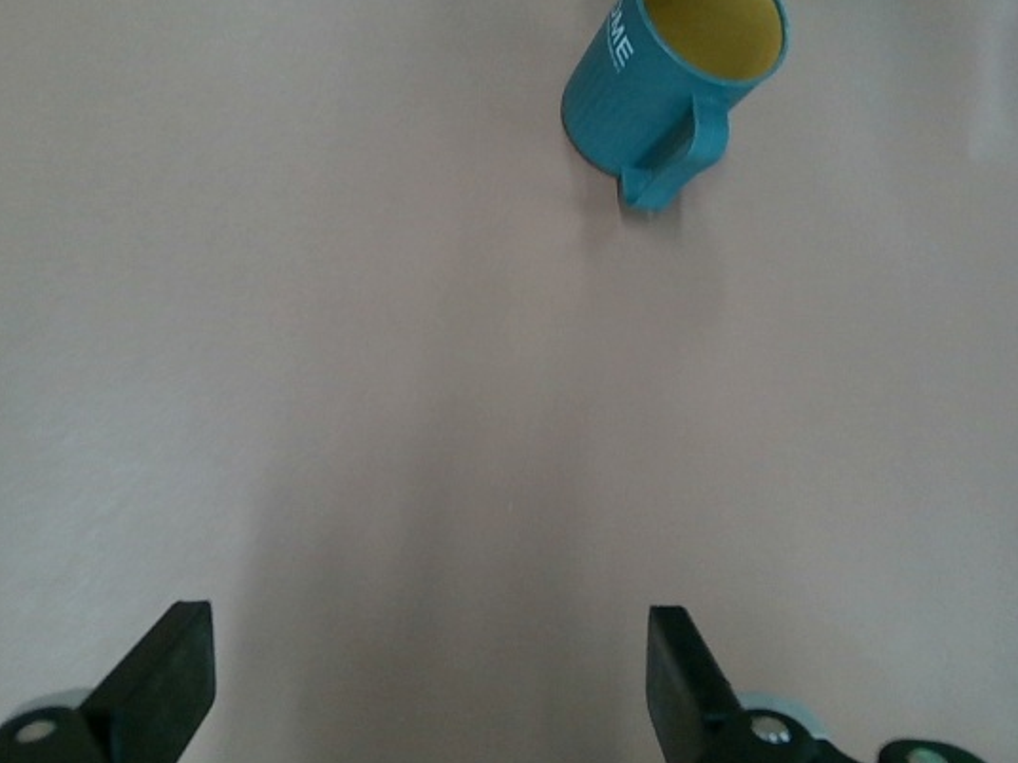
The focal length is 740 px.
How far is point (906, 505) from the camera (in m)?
0.39
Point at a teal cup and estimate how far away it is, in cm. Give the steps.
Pixel: (692, 35)
Edge pixels: (602, 27), (730, 108)
Span in pixels = sqrt((730 - 602)^2 + (108 - 27)^2) = 151 px
Actual span: about 7.1 cm
Distance from the camera = focal length * actual span / span in pixels = 740 * 7.1 / 151 = 34.8 cm
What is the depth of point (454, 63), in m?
0.39
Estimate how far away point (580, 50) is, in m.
0.42
